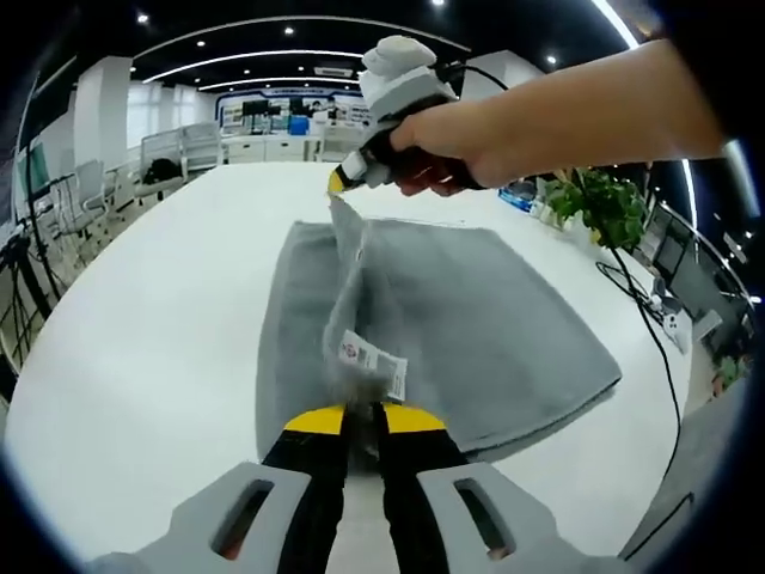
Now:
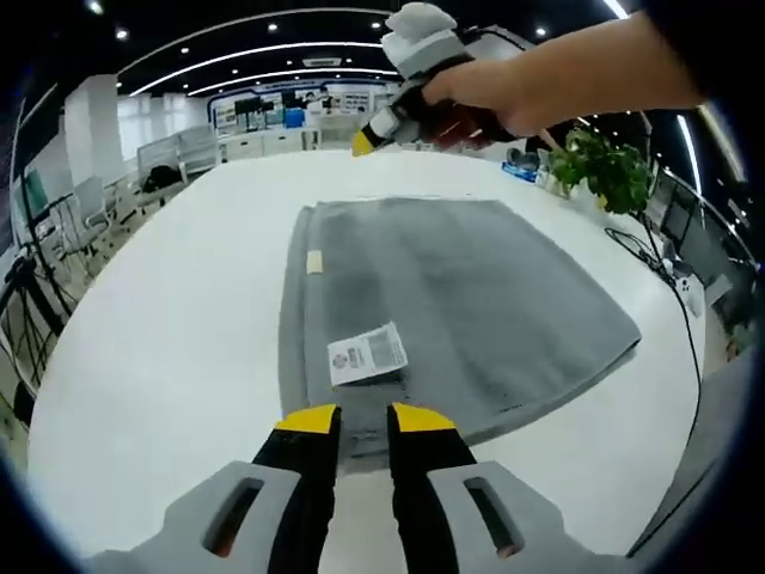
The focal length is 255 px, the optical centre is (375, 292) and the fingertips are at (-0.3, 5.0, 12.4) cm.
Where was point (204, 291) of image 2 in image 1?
[191, 296]
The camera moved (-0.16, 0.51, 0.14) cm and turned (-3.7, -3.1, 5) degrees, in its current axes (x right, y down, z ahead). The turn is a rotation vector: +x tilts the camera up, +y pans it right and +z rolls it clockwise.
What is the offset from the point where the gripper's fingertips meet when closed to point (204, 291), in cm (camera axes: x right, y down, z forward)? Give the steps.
Same point in image 1: (191, 296)
Lens distortion: too large to triangulate
Estimated depth ~ 21.2 cm
Right of the camera ~ -16.9 cm
Down from the camera ~ -0.1 cm
Offset = (right, down, depth) - fingertips = (-16.9, -0.1, 21.2) - (-0.3, 5.0, 12.4) = (-16.6, -5.1, 8.8) cm
Would the fingertips close on that exact spot? no
